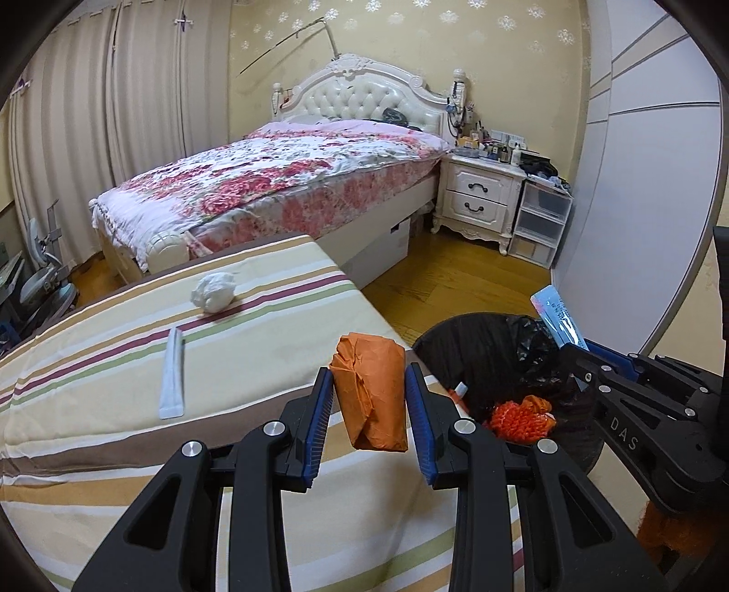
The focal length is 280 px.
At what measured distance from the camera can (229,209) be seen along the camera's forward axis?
556mm

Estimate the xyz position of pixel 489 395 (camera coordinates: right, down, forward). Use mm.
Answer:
(168, 125, 350)

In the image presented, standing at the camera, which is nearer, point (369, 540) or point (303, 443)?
point (303, 443)

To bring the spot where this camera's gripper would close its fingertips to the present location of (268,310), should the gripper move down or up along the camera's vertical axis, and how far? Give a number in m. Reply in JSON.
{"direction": "up", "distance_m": 0.031}

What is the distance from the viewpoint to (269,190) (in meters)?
0.643

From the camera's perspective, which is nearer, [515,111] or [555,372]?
[555,372]

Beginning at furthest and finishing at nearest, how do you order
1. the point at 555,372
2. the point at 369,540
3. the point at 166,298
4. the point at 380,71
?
the point at 380,71
the point at 555,372
the point at 166,298
the point at 369,540

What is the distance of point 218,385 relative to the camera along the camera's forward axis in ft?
0.638

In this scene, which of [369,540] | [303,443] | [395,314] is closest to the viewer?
[303,443]

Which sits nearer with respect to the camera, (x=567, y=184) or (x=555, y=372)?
(x=555, y=372)

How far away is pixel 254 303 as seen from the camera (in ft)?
0.893

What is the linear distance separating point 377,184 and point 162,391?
3.436ft

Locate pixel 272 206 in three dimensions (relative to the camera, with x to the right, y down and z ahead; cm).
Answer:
(-24.1, -25.2, 64.6)

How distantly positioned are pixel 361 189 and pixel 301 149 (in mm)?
433

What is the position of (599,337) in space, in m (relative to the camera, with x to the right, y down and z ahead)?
(0.623, 0.085, 0.559)

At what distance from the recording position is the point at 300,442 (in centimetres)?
7.4

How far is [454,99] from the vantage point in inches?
58.82

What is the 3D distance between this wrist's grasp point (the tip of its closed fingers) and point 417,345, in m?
0.207

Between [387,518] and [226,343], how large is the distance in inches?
7.67

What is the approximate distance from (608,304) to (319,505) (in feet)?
2.675

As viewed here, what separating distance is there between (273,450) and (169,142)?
3076 millimetres

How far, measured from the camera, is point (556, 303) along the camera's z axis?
17.9cm

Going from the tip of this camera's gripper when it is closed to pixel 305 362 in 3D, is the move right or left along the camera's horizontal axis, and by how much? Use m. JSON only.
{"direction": "left", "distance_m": 0.050}

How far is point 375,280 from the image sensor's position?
1.394m

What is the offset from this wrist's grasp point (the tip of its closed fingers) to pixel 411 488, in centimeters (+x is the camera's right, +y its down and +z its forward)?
(2.6, 7.6, 1.1)

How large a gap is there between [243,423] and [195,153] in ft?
10.189

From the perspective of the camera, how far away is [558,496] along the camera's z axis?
45mm
